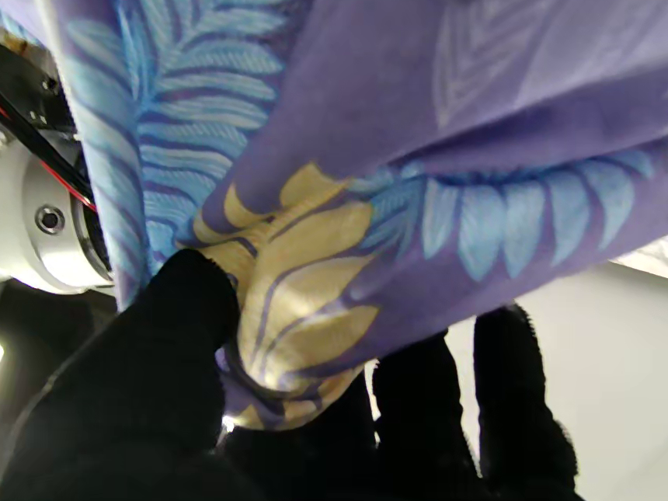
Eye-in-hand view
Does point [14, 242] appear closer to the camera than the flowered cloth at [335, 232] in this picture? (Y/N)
N
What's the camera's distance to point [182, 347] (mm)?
73 millimetres
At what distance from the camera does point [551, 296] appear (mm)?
538 millimetres
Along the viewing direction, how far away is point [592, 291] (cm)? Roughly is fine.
50 centimetres
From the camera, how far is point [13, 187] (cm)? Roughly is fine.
18 centimetres
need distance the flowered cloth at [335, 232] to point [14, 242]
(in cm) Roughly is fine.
17 centimetres
